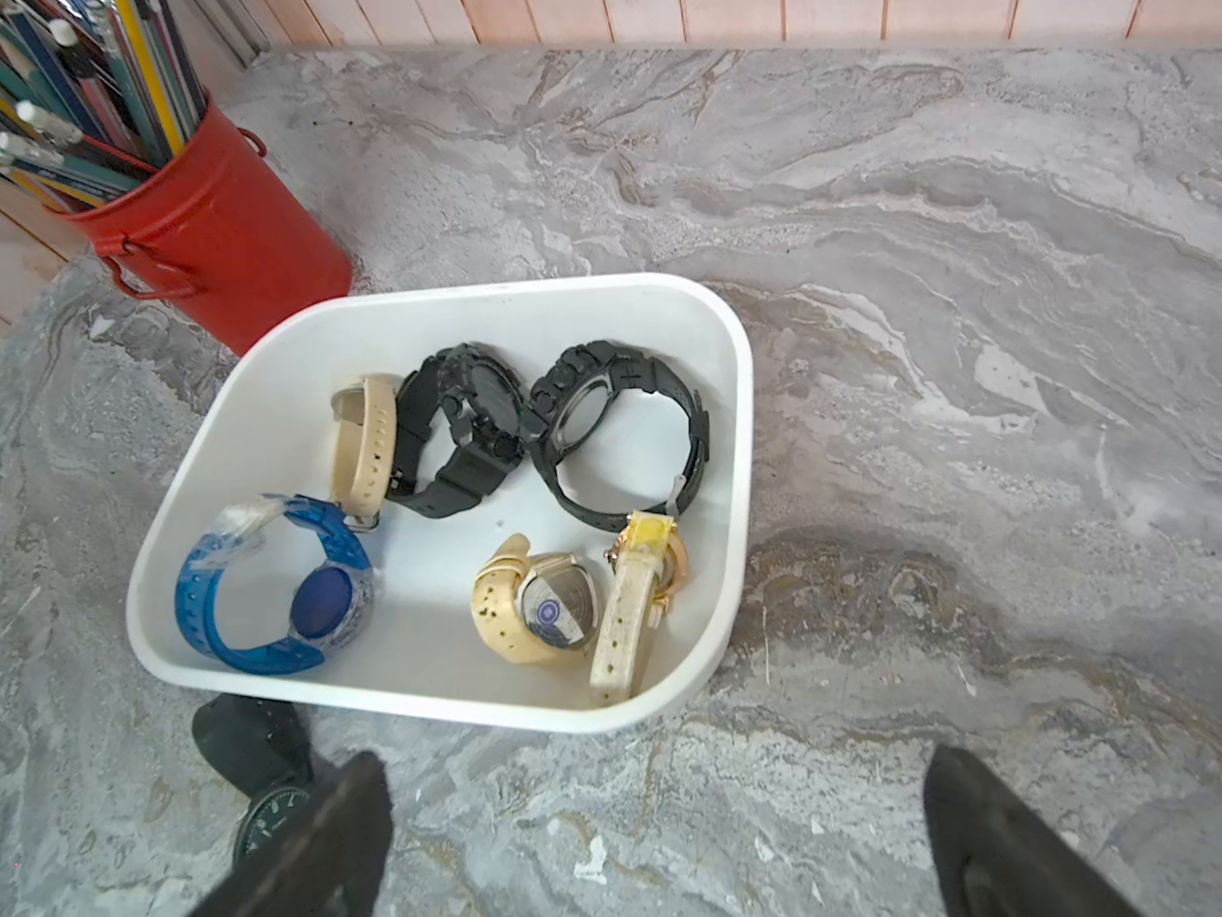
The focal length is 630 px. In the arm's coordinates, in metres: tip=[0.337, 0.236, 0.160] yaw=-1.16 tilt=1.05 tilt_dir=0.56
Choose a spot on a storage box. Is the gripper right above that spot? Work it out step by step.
Storage box: pixel (484, 291)
Spot straight below the gripper: (773, 828)
Offset right in the picture ≈ -0.109 m
Offset up in the picture ≈ 0.197 m
Picture right, in the arm's axes = (cos(yaw), sin(yaw)) = (cos(-1.16), sin(-1.16)) = (0.399, -0.917)
Picture up, in the arm's axes = (-sin(yaw), cos(yaw)) = (0.917, 0.399)
Move = offset right × picture right + offset up × picture up = -0.109 × (0.399, -0.917) + 0.197 × (0.917, 0.399) = (0.137, 0.179) m
Target = tip + move = (0.337, 0.236) + (0.137, 0.179) = (0.474, 0.415) m
Length of the move = √(0.137² + 0.179²) = 0.225 m
Lined up (within 0.02 m)? 0.225 ≥ 0.02, so no
